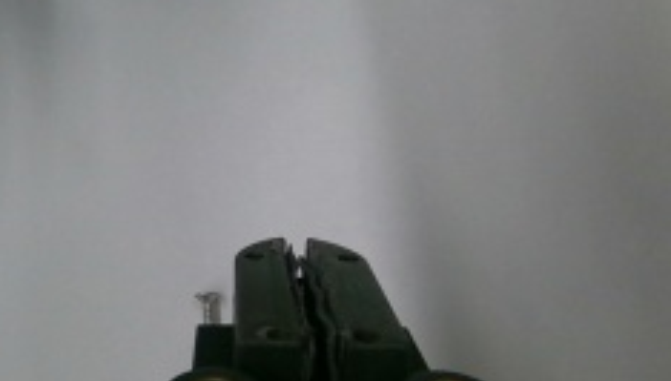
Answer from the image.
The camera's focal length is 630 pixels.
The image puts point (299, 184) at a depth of 187 millimetres.
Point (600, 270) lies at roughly 175 millimetres from the camera.
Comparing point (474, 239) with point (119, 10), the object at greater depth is point (119, 10).
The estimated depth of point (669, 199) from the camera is 181 millimetres.
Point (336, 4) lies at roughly 208 millimetres from the camera.
